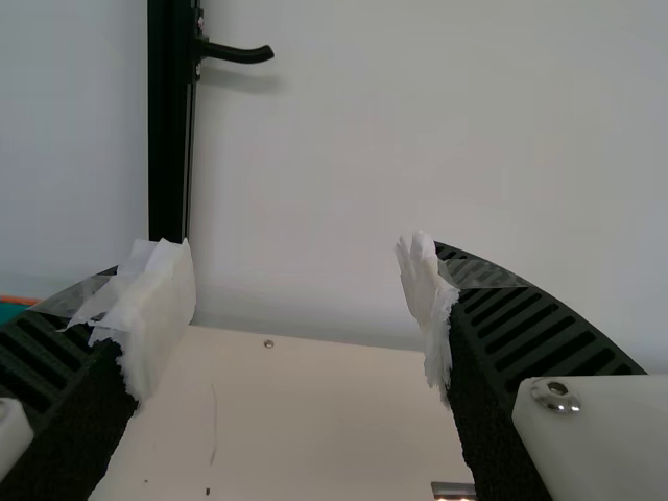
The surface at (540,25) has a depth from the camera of 465 mm.
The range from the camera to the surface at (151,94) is 436 mm.
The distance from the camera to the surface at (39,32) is 443 mm.
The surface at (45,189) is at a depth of 526 mm.
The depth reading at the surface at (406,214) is 566 mm.
